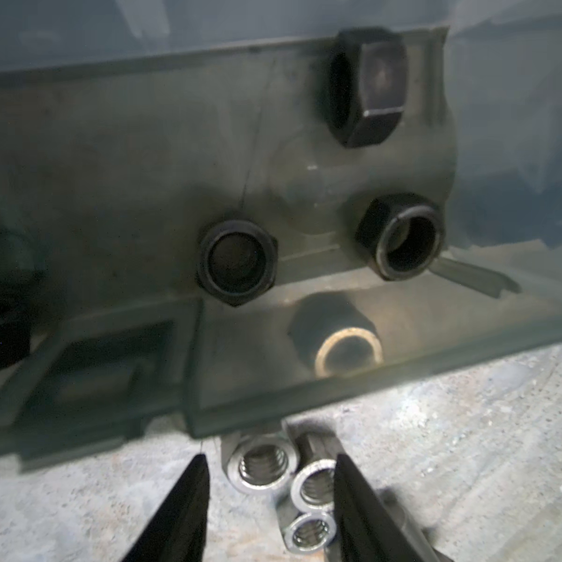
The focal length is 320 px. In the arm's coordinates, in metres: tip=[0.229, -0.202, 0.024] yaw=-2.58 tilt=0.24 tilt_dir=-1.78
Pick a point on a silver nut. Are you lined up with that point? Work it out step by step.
Silver nut: pixel (260, 455)
Spot straight below the gripper: (261, 438)
Gap right in the image ≈ 0.000 m
Gap up in the image ≈ -0.009 m
Image right, in the arm's axes = (cos(yaw), sin(yaw)) = (cos(-2.58), sin(-2.58)) = (-0.846, -0.533)
Image up, in the arm's axes = (-sin(yaw), cos(yaw)) = (0.533, -0.846)
Move = gap right * image right + gap up * image up = 0.000 * (-0.846, -0.533) + (-0.009) * (0.533, -0.846) = (-0.005, 0.008) m
Target = tip + move = (0.229, -0.202) + (-0.005, 0.008) = (0.224, -0.194) m
Length of the move = sqrt((-0.005)^2 + 0.008^2) = 0.009 m
Lined up (within 0.02 m)? 0.009 < 0.02, so yes
